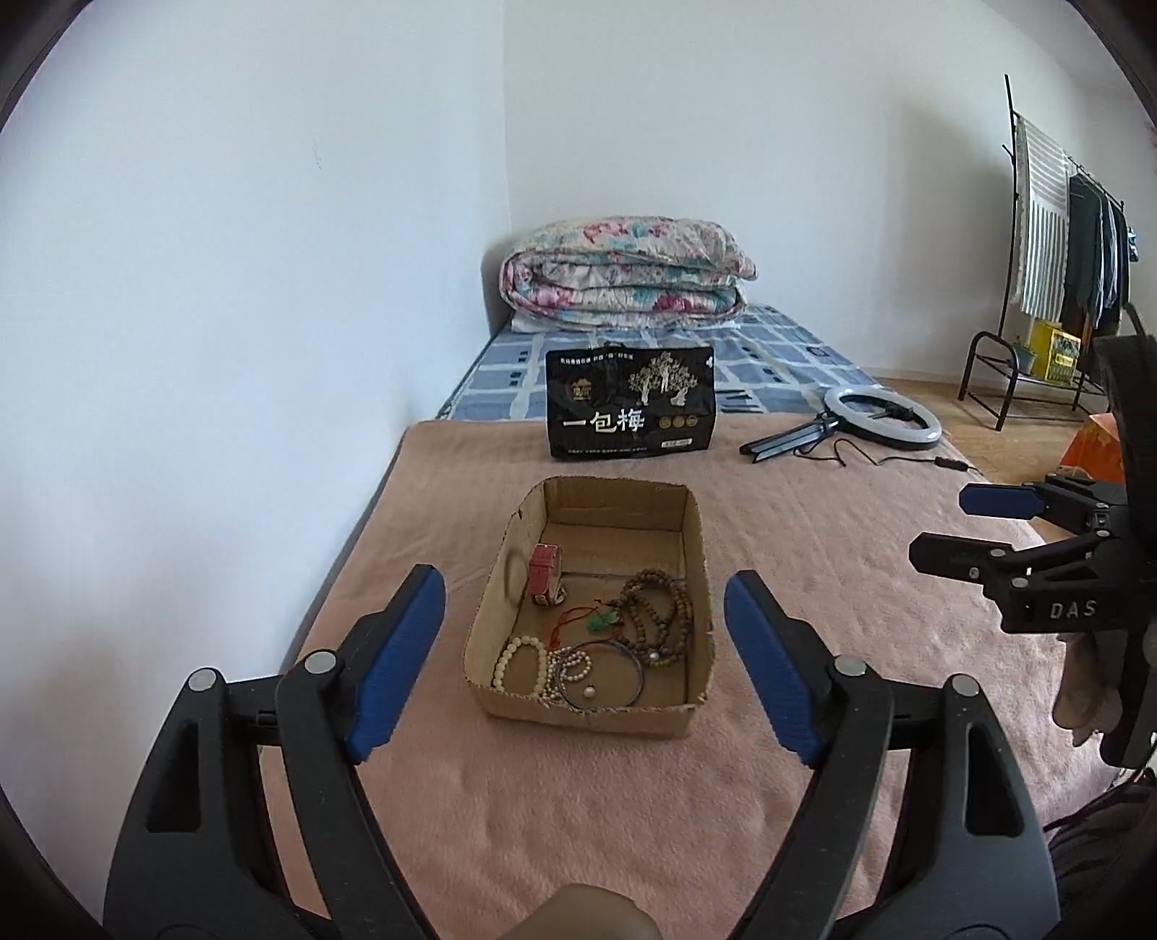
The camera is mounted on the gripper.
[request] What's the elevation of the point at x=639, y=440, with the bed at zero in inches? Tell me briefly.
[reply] Its height is 0.9 inches.
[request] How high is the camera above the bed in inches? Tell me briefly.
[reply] It's 12.9 inches up.
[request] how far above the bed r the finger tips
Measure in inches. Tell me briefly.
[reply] The drop is 9.0 inches.
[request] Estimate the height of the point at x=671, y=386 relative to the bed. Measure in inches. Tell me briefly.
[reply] Its height is 3.6 inches.
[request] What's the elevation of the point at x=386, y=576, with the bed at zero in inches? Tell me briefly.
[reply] Its height is 0.0 inches.
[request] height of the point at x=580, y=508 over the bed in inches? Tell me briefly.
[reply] Its height is 0.9 inches.
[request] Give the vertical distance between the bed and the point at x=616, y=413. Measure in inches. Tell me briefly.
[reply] Its height is 2.4 inches.
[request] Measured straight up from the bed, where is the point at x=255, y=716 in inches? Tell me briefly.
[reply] It's 9.9 inches up.
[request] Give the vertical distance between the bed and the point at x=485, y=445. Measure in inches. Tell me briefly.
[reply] Its height is 0.0 inches.
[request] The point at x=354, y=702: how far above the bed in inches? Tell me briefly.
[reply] Its height is 9.9 inches.
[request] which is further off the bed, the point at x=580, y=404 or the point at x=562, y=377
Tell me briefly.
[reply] The point at x=562, y=377 is higher.
